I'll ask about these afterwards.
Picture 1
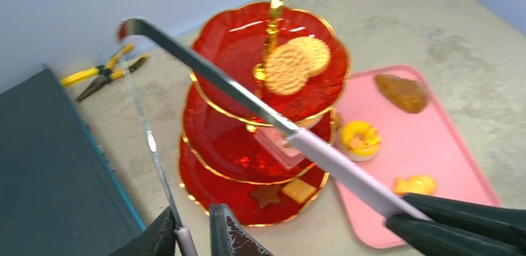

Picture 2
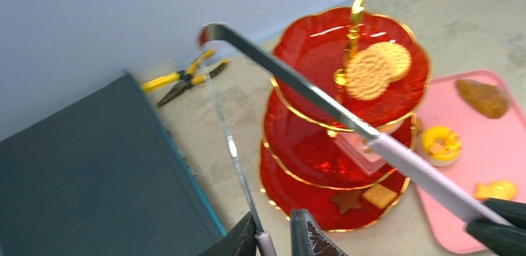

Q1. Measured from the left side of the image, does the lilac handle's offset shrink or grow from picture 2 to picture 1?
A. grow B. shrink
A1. B

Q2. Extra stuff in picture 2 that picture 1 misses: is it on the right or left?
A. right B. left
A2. B

